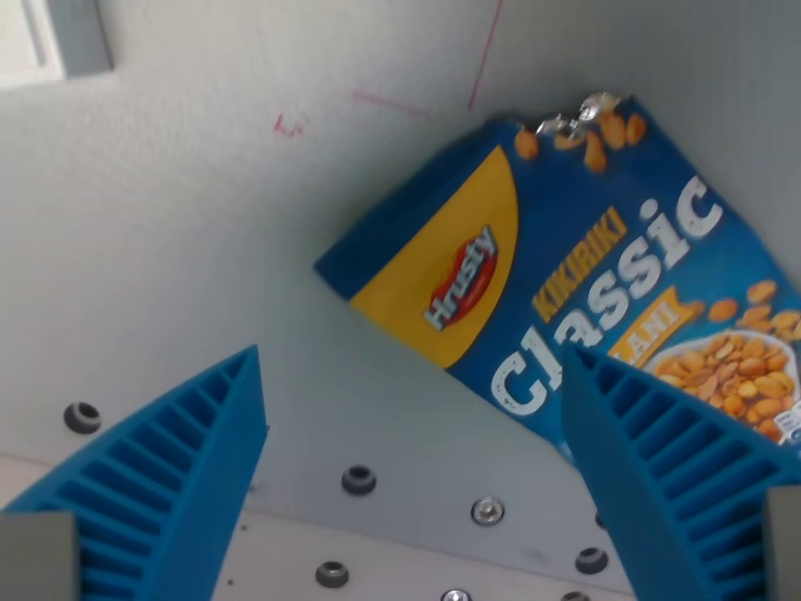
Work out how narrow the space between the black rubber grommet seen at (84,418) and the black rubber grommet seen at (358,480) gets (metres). 0.122
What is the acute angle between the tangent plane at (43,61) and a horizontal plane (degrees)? 20
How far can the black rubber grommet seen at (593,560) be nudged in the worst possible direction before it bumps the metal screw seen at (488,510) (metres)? 0.052
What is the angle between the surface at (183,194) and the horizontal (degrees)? 0
